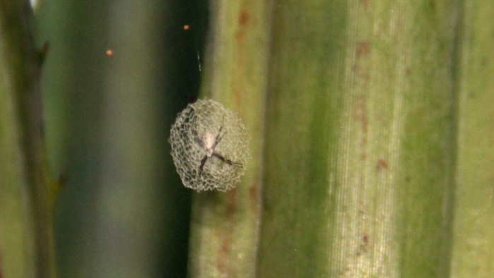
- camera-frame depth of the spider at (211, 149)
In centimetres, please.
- I'd say 17.5 centimetres.
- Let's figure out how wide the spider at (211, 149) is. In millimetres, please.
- I'd estimate 9 millimetres.
